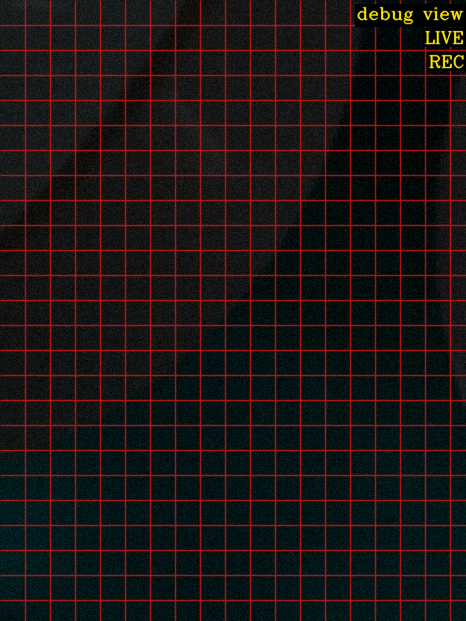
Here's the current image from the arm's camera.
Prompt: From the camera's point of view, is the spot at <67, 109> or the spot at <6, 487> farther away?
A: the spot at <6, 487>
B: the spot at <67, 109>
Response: A

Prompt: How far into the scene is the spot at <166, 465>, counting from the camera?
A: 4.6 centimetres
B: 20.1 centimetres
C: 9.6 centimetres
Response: B

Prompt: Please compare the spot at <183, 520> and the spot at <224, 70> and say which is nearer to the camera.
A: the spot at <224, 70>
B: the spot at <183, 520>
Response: A

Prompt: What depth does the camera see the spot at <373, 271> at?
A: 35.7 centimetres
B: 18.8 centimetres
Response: B

